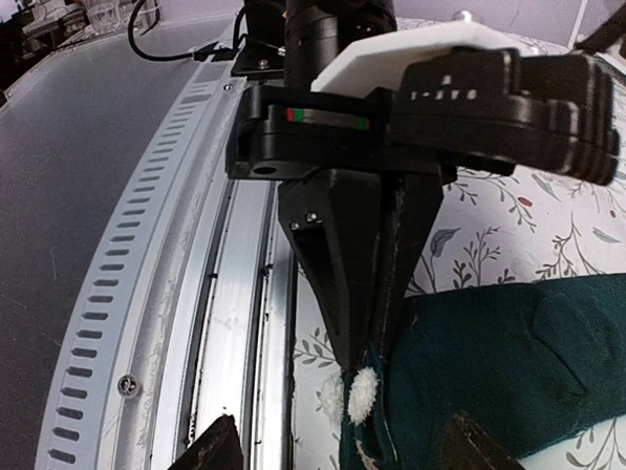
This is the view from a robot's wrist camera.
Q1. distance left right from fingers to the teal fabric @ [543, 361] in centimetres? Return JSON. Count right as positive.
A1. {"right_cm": 9.6}

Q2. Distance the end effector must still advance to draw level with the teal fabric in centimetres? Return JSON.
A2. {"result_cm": 4.5}

